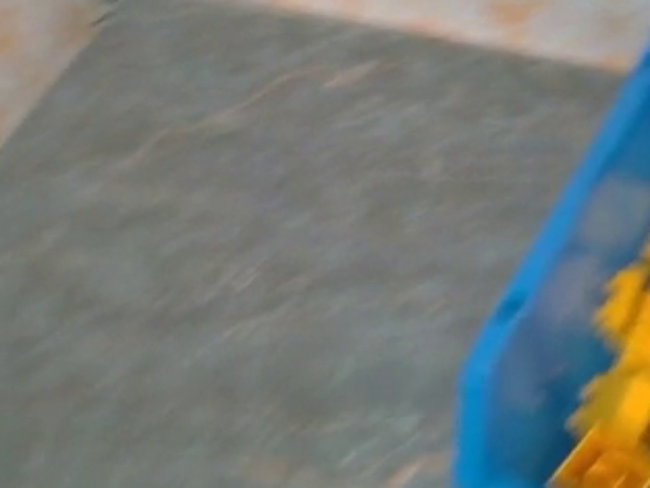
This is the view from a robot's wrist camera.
The blue wall seen at (536, 385) and the spot at (538, 167): distance? I need it in millimetres. Answer: roughly 176 mm
i need the depth for the spot at (210, 160)
I need it in millimetres. Answer: roughly 582 mm
Tell me whether the blue wall seen at (536, 385) is closer to the camera than the spot at (538, 167). Write 1 for yes and 0 for no. Answer: 1
